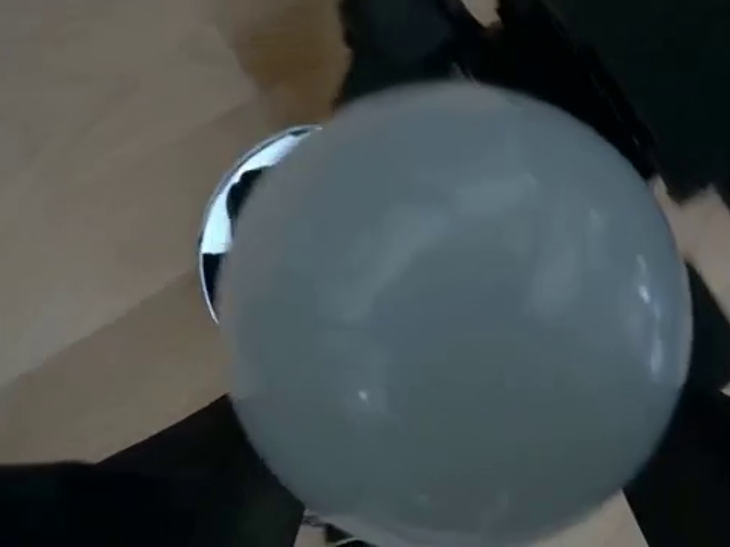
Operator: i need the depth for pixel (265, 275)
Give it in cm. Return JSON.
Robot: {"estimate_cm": 6.7}
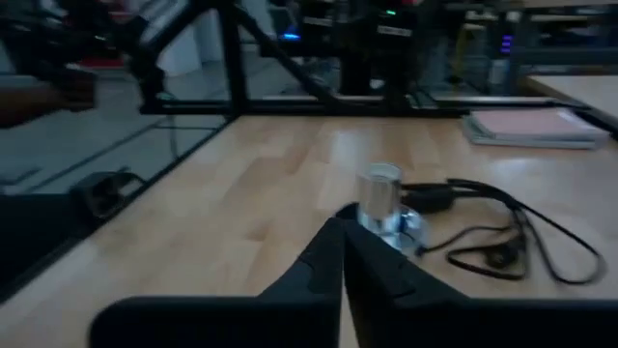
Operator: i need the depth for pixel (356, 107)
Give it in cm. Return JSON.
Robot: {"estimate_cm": 69.9}
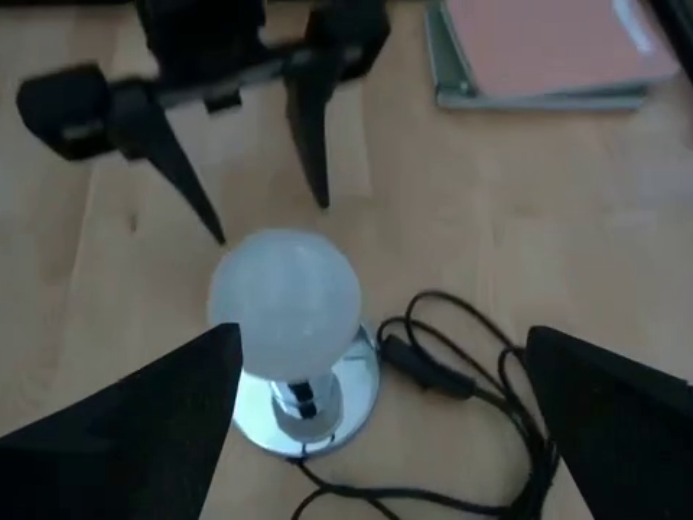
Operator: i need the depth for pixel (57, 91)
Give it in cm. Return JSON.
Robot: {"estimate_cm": 21.1}
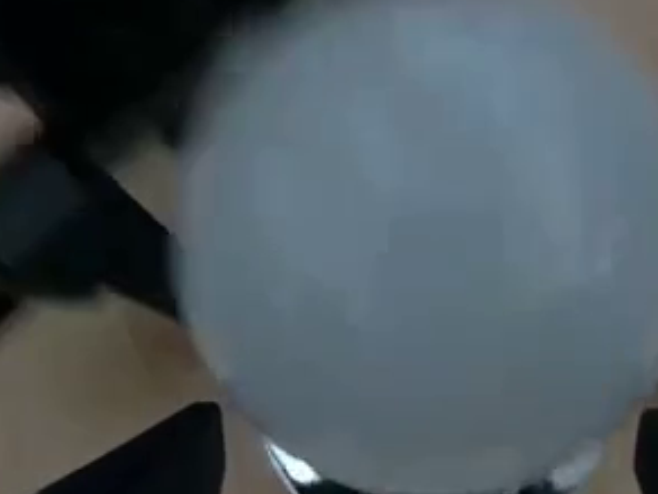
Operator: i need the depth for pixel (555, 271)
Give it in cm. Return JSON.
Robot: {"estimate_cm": 7.7}
